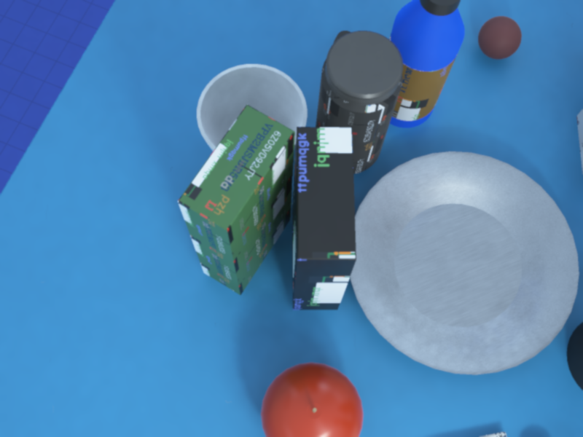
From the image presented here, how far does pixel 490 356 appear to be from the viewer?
0.609 meters

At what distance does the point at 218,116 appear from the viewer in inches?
25.60

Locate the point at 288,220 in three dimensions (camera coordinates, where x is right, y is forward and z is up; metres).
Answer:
(-0.002, 0.657, -0.002)

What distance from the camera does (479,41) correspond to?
703mm

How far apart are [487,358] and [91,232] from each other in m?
0.354

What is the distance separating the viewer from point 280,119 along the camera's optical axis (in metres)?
0.668

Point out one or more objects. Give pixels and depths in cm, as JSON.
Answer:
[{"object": "ball", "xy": [499, 37], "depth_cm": 68.5}, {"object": "box", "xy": [323, 217], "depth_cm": 49.5}]

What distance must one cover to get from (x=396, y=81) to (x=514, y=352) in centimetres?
24.4

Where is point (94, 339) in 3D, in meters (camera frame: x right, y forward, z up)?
(-0.165, 0.625, -0.102)

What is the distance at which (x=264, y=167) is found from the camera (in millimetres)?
482

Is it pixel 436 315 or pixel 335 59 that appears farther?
pixel 436 315

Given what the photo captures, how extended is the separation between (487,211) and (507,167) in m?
0.043

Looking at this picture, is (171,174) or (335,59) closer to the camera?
(335,59)

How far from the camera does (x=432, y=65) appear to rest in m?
0.587

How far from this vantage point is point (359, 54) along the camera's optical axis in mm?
549

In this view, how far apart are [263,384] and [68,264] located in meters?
0.198

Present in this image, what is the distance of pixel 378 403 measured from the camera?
613mm

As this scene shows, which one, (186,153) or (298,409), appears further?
(186,153)
